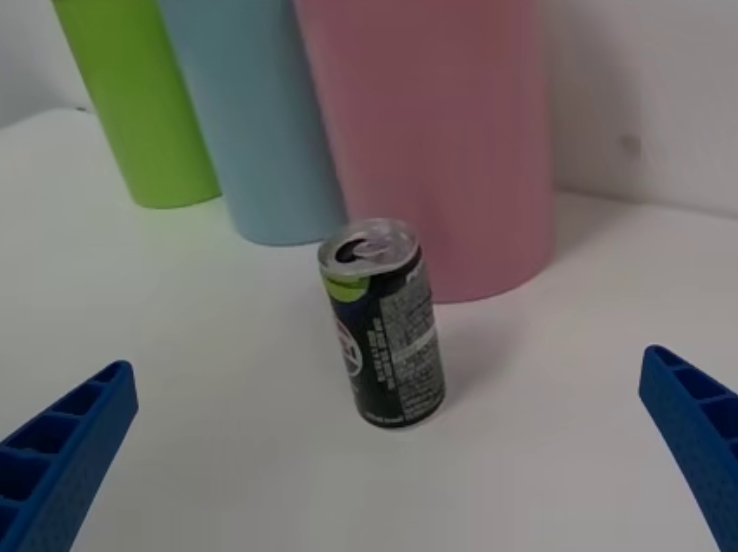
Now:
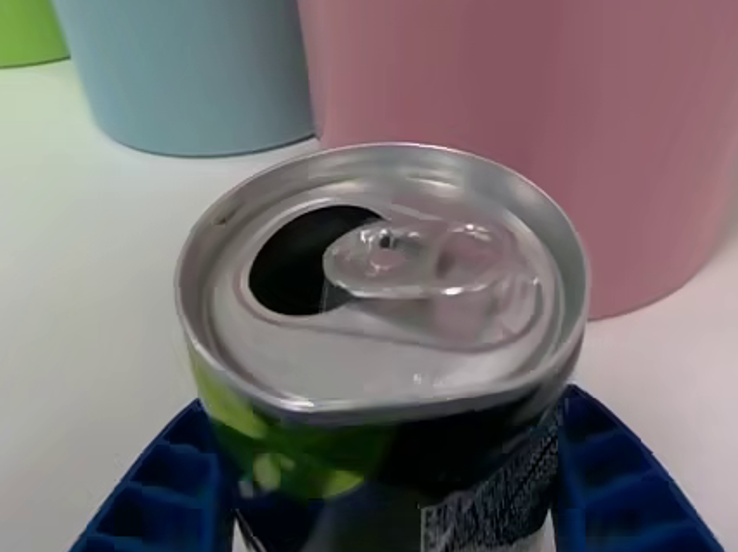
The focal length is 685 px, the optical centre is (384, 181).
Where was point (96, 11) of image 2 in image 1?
[240, 172]
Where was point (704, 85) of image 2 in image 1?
[497, 185]
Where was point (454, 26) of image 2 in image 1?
[391, 173]
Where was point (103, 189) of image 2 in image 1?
[246, 262]
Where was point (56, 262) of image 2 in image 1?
[230, 296]
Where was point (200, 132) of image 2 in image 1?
[294, 229]
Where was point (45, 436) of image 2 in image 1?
[240, 358]
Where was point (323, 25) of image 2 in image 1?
[345, 175]
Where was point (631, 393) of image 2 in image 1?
[491, 322]
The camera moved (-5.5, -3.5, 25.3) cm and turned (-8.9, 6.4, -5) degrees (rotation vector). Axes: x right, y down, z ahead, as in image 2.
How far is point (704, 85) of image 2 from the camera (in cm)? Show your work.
Match in image 1: (497, 185)
Lens distortion: small
Without the rotation = (497, 185) rotated by (8.9, -6.4, 5) degrees = (424, 85)
Shift in x = 424 − 704 = -280 px
Pixels from centre = 424 − 384 = 40 px
Depth = (focal length × move right − pixels from centre × move ahead) ÷ shift = (685 × (-5.5) − 40 × 25.3) ÷ (-280) = (-3767.5 − 1012) ÷ (-280) = -4779.5 ÷ (-280) = 17.1 cm
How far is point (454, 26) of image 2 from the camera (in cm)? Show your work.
Match in image 1: (391, 173)
Lens distortion: small
Without the rotation = (391, 173) rotated by (8.9, -6.4, 5) degrees = (319, 62)
Shift in x = 319 − 454 = -135 px
Pixels from centre = 319 − 384 = -65 px
Depth = (focal length × move right − pixels from centre × move ahead) ÷ shift = (685 × (-5.5) − (-65) × 25.3) ÷ (-135) = (-3767.5 − (-1644.5)) ÷ (-135) = -2123 ÷ (-135) = 15.7 cm
